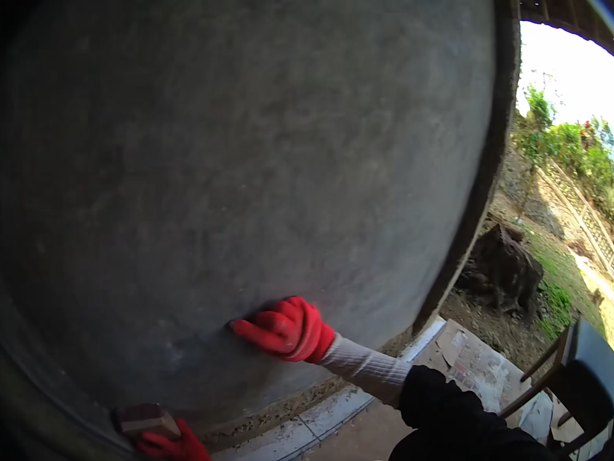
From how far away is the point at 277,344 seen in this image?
0.850ft

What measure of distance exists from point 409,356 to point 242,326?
768mm

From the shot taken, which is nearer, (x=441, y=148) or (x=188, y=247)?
(x=188, y=247)

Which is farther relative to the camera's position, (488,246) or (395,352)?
(488,246)

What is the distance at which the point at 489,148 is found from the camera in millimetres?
551

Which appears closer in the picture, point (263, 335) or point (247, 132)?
point (247, 132)

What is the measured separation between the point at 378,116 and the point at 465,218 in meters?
0.57

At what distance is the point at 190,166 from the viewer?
0.16 metres

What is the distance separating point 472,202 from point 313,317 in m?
0.64

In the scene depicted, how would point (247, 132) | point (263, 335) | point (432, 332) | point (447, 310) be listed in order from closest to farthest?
point (247, 132), point (263, 335), point (432, 332), point (447, 310)

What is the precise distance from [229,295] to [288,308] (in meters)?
0.07

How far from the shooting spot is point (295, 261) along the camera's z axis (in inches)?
11.10

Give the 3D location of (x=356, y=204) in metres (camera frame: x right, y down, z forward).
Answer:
(0.064, -0.034, 0.298)

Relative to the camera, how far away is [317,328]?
31.1cm

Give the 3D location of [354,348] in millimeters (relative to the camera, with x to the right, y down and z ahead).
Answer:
(71, 176, 317)

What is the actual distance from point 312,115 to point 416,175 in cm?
22.8

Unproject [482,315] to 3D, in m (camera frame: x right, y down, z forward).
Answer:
(1.021, 0.493, 1.028)

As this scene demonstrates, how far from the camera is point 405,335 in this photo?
2.580 ft

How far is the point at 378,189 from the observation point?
310mm

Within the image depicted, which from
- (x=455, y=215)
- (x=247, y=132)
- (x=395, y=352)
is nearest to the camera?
(x=247, y=132)

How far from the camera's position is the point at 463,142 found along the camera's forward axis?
1.368ft

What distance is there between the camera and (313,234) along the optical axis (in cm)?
28.0

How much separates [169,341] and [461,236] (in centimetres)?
81.3
